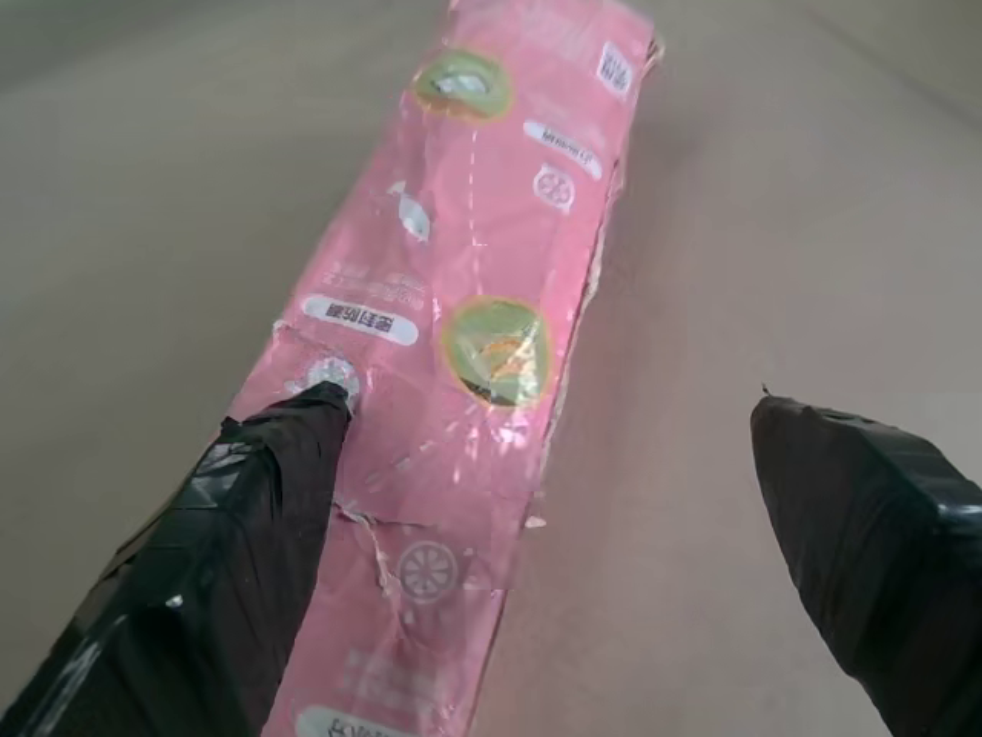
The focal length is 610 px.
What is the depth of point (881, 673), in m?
0.068
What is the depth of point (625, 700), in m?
0.124
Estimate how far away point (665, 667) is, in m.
0.125
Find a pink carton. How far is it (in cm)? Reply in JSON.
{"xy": [441, 292], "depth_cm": 11.5}
